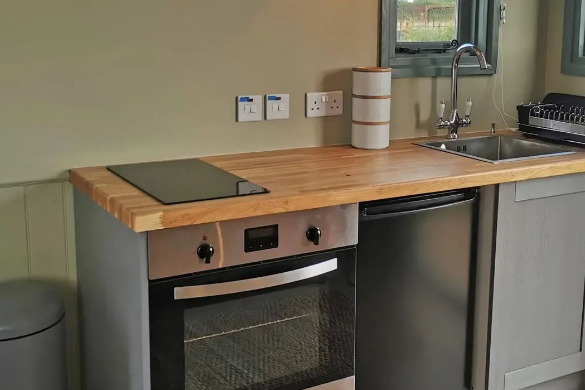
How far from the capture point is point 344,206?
219 cm

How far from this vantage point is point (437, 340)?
2.52 meters

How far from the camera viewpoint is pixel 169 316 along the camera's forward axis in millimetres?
1991

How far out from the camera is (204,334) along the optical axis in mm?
2060

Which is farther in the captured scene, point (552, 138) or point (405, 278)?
point (552, 138)

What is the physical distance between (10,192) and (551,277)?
180 centimetres

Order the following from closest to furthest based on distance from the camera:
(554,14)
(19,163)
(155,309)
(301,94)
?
(155,309) → (19,163) → (301,94) → (554,14)

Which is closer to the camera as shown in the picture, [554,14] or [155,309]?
[155,309]

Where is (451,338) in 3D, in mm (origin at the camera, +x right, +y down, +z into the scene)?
(533, 481, 2552)

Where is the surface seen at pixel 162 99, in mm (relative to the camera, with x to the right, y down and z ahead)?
(-423, -314, 2500)

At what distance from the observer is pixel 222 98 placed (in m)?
2.60

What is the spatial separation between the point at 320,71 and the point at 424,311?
3.10 feet

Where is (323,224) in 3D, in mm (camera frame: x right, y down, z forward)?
(89, 83, 2157)

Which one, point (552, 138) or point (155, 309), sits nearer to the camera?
point (155, 309)

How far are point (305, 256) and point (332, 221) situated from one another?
126mm

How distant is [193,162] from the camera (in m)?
2.50

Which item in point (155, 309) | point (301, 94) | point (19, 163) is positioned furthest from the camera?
point (301, 94)

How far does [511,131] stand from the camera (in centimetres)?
321

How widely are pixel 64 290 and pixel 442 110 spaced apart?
1586 mm

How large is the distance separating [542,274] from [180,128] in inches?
52.7

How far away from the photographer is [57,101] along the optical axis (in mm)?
2348

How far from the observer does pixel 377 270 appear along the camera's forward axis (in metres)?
2.33

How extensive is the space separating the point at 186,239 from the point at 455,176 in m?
0.89
